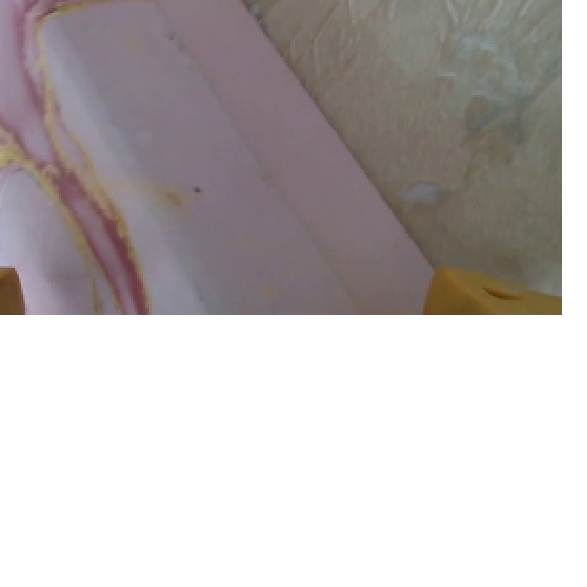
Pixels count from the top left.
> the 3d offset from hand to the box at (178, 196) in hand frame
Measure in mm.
9 millimeters to the left; 21 millimeters up; 2 millimeters forward
